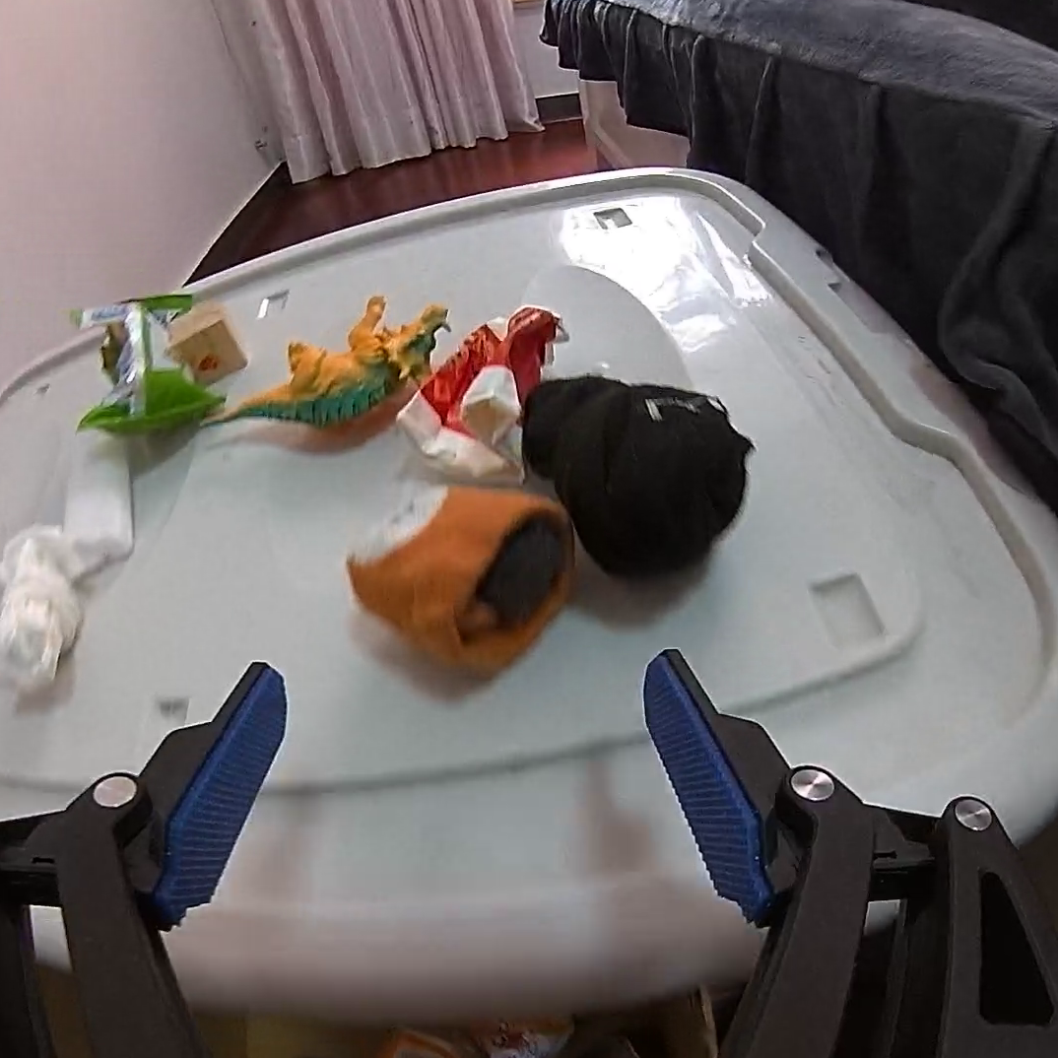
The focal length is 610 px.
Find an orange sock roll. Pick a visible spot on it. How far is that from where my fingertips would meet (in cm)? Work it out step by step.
Where the fingertips would meet: at (474, 682), depth ≈ 12.9 cm
Orange sock roll: at (460, 580), depth ≈ 14.9 cm
Forward = object depth - fingertip depth = 14.9 - 12.9 = 2.0 cm
Right of the fingertips ≈ -0.3 cm
Down from the fingertips ≈ -2.0 cm
Straight-line distance = sqrt(forward^2 + right^2 + down^2) = sqrt(2.0^2 + (-0.3)^2 + (-2.0)^2) = 2.8 cm
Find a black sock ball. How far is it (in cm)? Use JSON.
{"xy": [634, 481], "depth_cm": 15.4}
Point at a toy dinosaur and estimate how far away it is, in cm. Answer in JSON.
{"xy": [351, 379], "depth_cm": 25.4}
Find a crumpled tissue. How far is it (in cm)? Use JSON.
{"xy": [41, 590], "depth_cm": 20.8}
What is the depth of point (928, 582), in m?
0.154
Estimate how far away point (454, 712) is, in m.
0.168
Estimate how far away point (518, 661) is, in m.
0.174
